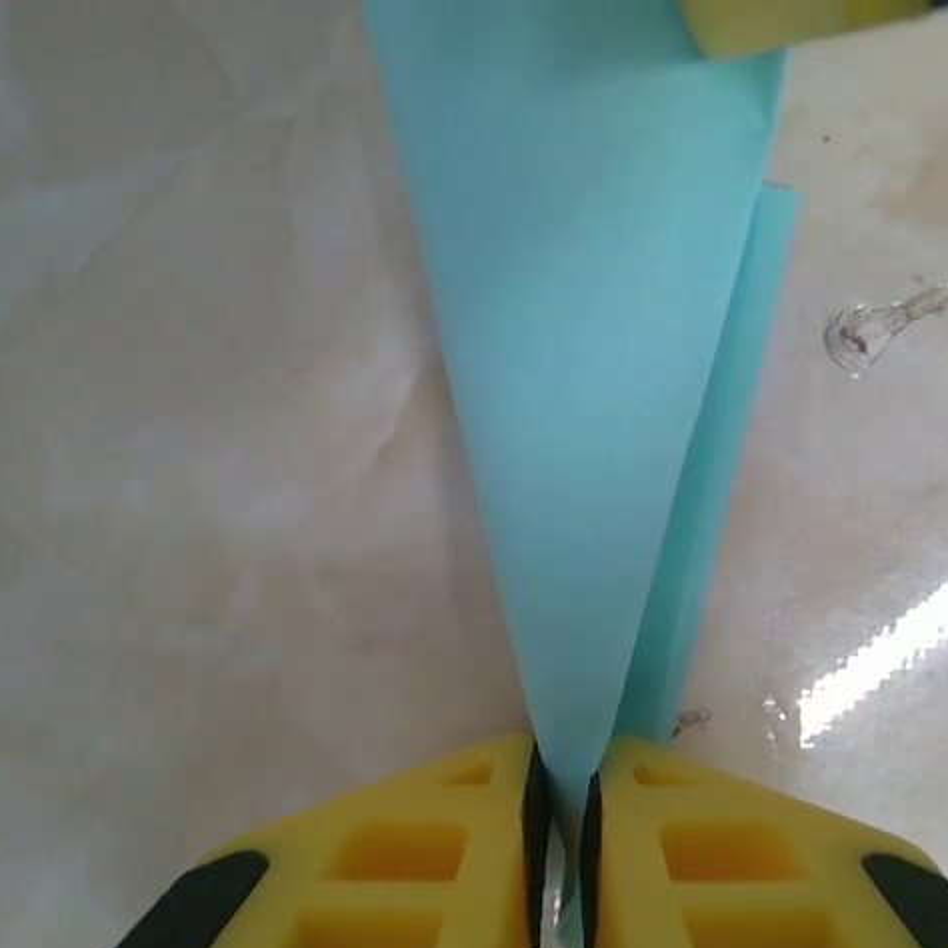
Q: Find the left/right offset of the turquoise paper at pixel (585, 159) relative to the tips of the gripper.
A: Right by 0.2 centimetres.
Q: Along the approach direction, how far is the turquoise paper at pixel (585, 159) past the fingertips?
A: Roughly 1.5 centimetres.
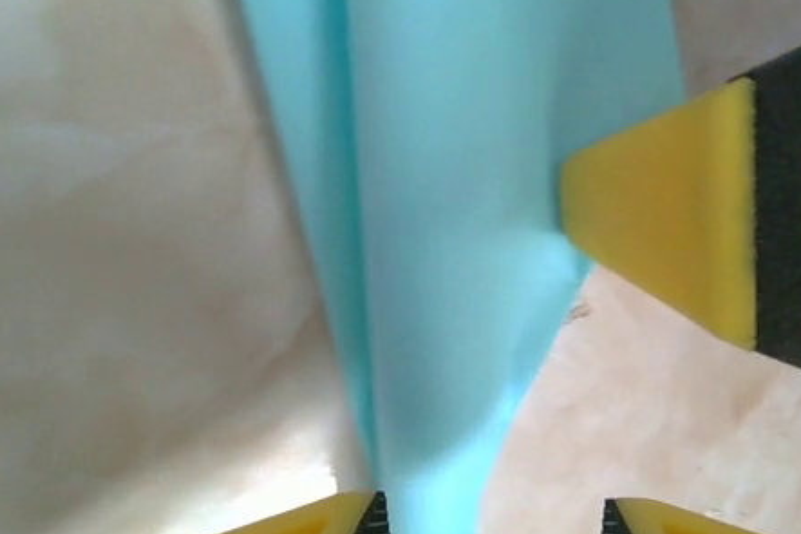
Q: Find the left/right offset of the paper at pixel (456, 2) relative to the tips of the gripper.
A: Left by 0.7 centimetres.
Q: Along the approach direction, how far is the paper past the fingertips?
A: Roughly 5.0 centimetres.
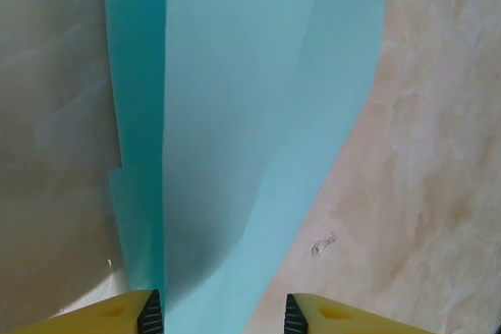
Q: Find the left/right offset of the paper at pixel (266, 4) relative to the tips of the gripper.
A: Right by 1.2 centimetres.
Q: Along the approach direction, how far is the paper past the fingertips?
A: Roughly 5.2 centimetres.
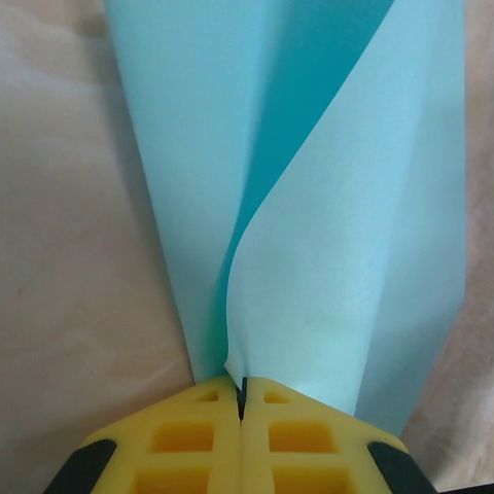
Q: Find the left/right offset of the turquoise paper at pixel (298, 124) relative to the tips of the gripper.
A: Right by 1.2 centimetres.
Q: Along the approach direction, how far is the turquoise paper past the fingertips?
A: Roughly 2.0 centimetres.
